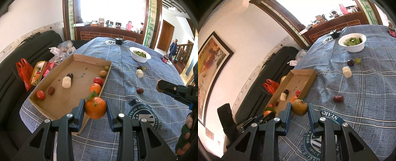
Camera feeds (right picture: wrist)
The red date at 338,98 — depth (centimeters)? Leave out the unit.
19.6
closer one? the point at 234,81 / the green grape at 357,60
green grape at 357,60
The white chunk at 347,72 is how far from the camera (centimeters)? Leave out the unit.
21.2
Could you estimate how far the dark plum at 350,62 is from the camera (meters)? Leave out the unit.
0.230
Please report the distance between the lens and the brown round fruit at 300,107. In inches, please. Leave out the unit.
4.3
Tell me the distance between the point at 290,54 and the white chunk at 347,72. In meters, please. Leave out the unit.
1.332
